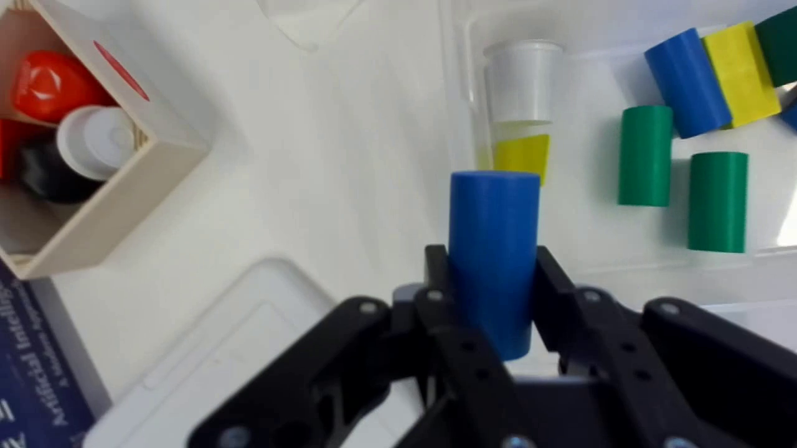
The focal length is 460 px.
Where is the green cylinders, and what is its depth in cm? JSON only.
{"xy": [715, 202], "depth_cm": 27.4}
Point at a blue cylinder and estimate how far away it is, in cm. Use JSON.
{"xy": [494, 206], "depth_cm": 14.6}
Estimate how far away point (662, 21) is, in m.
0.299
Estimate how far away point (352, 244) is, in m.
0.332
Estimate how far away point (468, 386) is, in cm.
8.4
